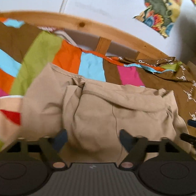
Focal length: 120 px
Which is the more distant of the wooden bed rail near <107, 32> and the brown quilt near <5, 37>?
Answer: wooden bed rail
Between the point at <78, 115> and the point at <167, 132>, what's closest to the camera?
Answer: point at <78, 115>
Distance of the red triangle near <7, 116> relative to the point at <167, 132>, in inches? Roughly is fine. Leave out the unit.
Answer: 15
Give the range difference of the point at <94, 40> relative to the red triangle near <7, 116>. Report lengths in inches. Roughly is fine. Leave out the unit.
Answer: 10
What distance is the point at <176, 24> from the camera at, in inches? Roughly is fine. Leave out the unit.
Answer: 18
If I'm looking through this camera, how far away is the point at <125, 121>, in inches? Roughly is fine. Leave out the unit.
Answer: 9
Please report the distance between the lens and the point at <133, 91>. Report lengths in inches. Roughly is fine. Leave out the unit.
Answer: 13
